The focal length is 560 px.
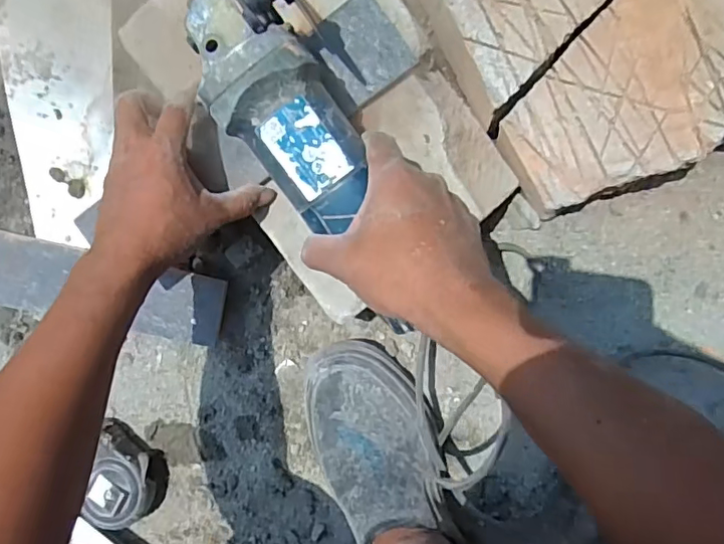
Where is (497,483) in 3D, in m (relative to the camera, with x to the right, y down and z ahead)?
(0.124, 0.194, 0.538)

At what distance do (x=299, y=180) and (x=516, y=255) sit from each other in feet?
0.82

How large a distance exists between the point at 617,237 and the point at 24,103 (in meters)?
0.55

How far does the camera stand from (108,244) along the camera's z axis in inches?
14.24

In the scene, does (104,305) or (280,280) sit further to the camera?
(280,280)

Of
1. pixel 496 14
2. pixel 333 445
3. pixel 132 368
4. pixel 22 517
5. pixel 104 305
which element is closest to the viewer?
pixel 22 517

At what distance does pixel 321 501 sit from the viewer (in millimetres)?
547

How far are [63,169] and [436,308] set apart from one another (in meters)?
0.39

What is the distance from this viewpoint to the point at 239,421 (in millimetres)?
536

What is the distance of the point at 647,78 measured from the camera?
44.3cm

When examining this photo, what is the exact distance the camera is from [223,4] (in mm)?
327

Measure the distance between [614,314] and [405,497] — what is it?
250 millimetres

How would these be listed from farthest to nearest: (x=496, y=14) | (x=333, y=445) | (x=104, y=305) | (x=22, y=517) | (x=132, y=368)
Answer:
1. (x=132, y=368)
2. (x=333, y=445)
3. (x=496, y=14)
4. (x=104, y=305)
5. (x=22, y=517)

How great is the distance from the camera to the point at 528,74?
0.44 m

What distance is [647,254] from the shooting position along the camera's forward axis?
521 mm

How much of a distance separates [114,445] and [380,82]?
39.0 centimetres

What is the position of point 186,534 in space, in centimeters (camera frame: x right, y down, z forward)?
(-16.7, 24.8, 53.9)

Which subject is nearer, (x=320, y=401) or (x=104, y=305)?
(x=104, y=305)

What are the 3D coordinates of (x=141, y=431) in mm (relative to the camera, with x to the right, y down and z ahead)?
(-210, 152, 533)

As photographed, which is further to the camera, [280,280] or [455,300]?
[280,280]

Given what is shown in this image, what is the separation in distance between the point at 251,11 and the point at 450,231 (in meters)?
0.18

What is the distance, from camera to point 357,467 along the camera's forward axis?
1.551 feet

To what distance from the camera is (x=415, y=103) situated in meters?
0.44
